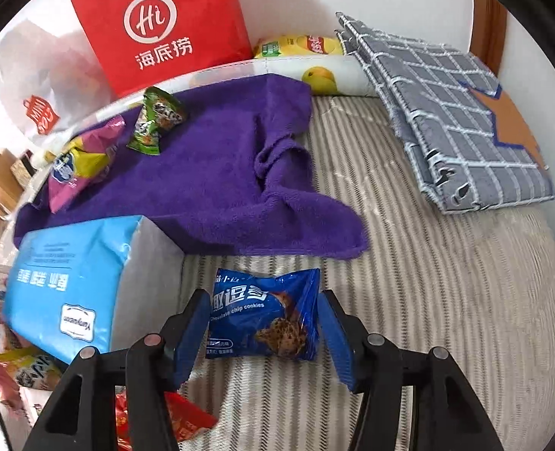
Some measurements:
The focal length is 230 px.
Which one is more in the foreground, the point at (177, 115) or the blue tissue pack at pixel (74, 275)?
The blue tissue pack at pixel (74, 275).
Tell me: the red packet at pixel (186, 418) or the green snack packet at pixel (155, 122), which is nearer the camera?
The red packet.
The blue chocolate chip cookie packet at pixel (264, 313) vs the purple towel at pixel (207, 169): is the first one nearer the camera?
Yes.
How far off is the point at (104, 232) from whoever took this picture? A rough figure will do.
0.10 metres.
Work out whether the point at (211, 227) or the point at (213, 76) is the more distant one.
The point at (213, 76).
